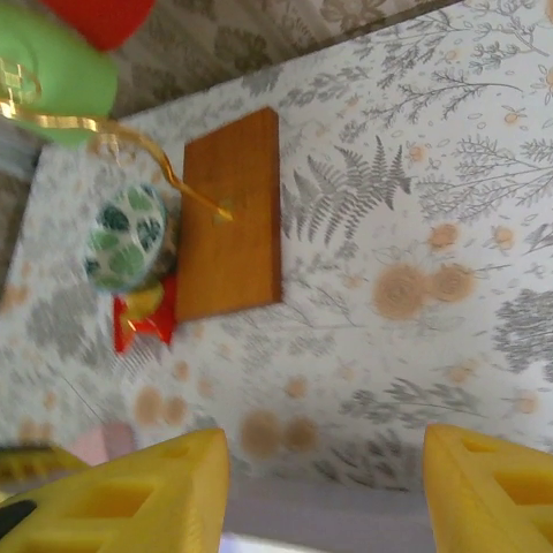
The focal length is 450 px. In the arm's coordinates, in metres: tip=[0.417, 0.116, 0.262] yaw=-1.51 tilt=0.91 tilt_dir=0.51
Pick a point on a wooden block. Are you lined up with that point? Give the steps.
Wooden block: at (228, 270)
Going straight down, the gripper lands at: (506, 440)
Gap right in the picture: about -0.227 m
Gap up in the picture: about 0.158 m
Picture right, in the arm's axes = (cos(yaw), sin(yaw)) = (cos(-1.51), sin(-1.51)) = (0.061, -0.998)
Picture up, in the arm's axes = (-sin(yaw), cos(yaw)) = (0.998, 0.061)
Move = gap right * picture right + gap up * picture up = -0.227 * (0.061, -0.998) + 0.158 * (0.998, 0.061) = (0.144, 0.236) m
Goal = tip + move = (0.417, 0.116) + (0.144, 0.236) = (0.561, 0.352) m
Distance to move = sqrt(0.144^2 + 0.236^2) = 0.276 m
Lined up (within 0.02 m)? 0.276 >= 0.02, so no
